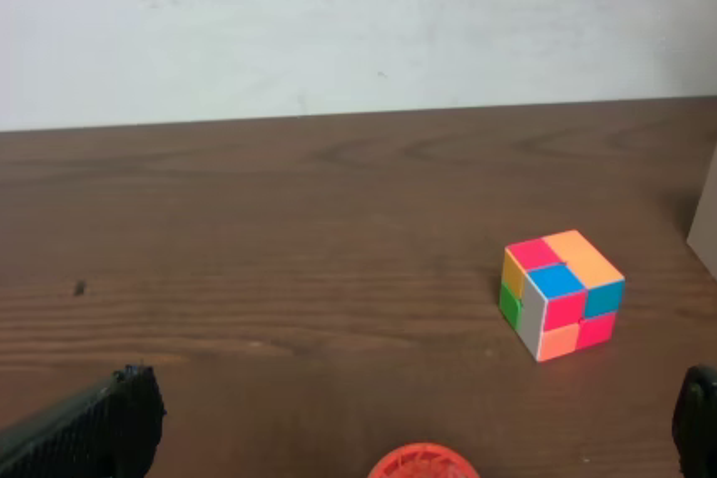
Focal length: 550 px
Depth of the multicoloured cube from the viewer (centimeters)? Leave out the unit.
29.1
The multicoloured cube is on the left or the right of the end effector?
right
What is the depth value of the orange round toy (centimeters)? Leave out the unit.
22.9
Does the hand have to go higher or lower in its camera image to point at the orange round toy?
down
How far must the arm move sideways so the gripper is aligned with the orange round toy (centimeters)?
right: 0.6
